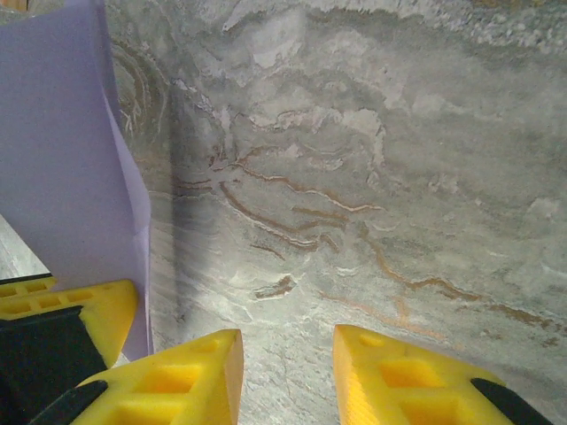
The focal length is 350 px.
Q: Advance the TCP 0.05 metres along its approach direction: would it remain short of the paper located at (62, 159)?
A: Yes.
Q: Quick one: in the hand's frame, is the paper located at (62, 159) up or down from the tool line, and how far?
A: 0.029 metres up in the wrist view.
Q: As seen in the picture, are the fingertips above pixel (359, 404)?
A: Yes.
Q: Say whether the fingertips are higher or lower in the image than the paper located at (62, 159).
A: The fingertips are lower in the image.
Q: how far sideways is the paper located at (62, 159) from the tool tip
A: About 0.097 metres left.
